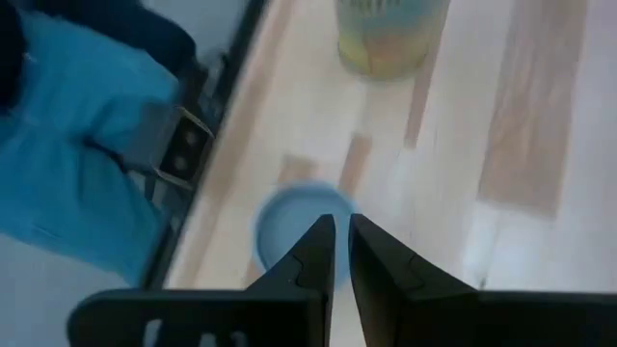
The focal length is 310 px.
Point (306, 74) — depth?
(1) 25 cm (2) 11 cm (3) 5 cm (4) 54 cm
1

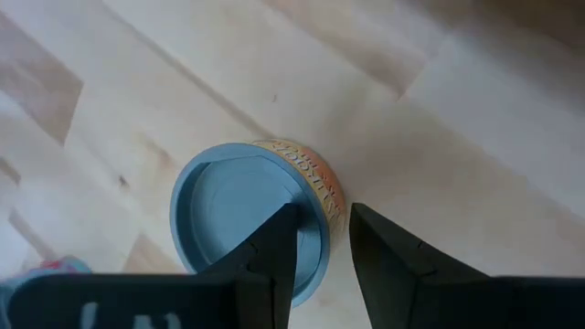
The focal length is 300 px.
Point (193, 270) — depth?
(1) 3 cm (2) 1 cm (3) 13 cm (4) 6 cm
3

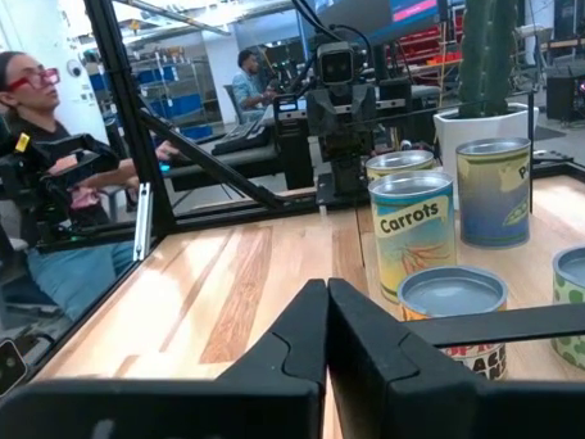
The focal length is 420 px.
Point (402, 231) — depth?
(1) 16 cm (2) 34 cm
2

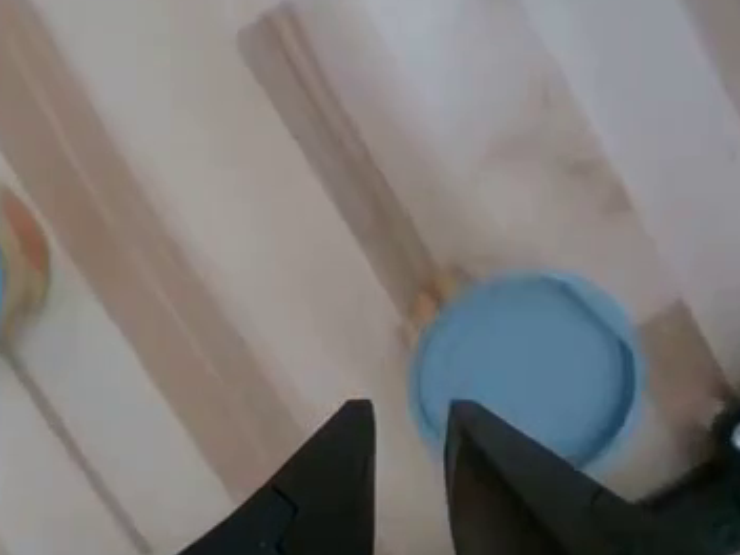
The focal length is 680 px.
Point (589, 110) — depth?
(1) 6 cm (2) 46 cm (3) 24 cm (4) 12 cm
3

